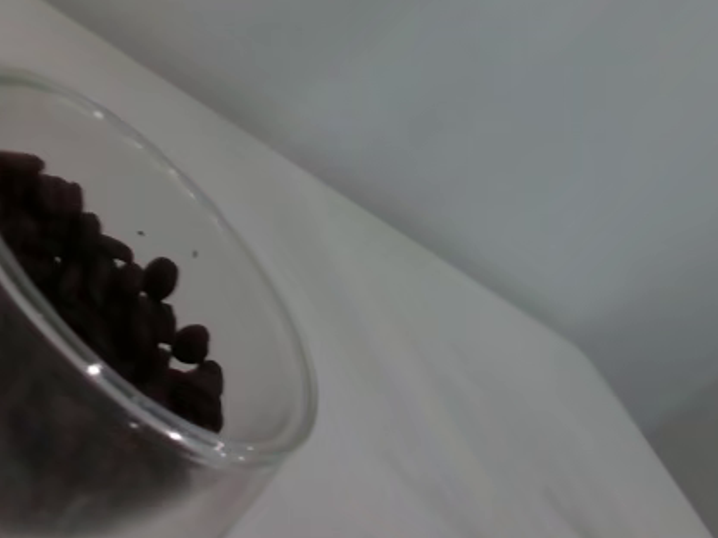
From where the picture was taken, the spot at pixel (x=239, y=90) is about 563 millimeters away.
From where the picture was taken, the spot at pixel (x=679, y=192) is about 788 millimeters away.
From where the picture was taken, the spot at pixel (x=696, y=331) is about 965 millimeters away.
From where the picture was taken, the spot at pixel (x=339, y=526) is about 379 millimeters away.
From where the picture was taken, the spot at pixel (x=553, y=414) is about 708 millimeters away.
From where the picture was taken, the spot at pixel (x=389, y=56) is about 586 millimeters away.
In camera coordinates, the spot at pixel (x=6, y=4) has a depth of 444 millimeters.
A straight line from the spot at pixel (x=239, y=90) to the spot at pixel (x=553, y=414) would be 310 millimeters long.
